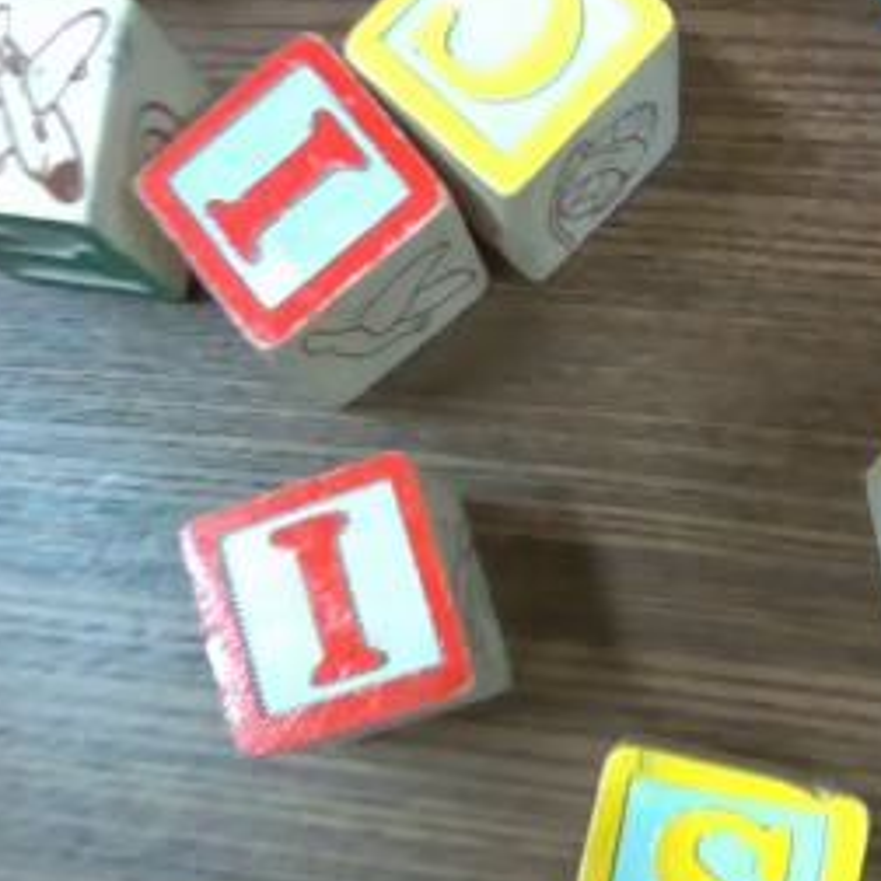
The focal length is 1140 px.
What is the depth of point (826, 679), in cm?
15.6
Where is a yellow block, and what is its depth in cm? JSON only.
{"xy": [505, 99], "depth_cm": 13.3}
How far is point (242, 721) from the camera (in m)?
0.134
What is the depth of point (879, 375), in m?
0.157
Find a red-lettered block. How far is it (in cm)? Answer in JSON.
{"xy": [358, 645], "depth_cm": 13.2}
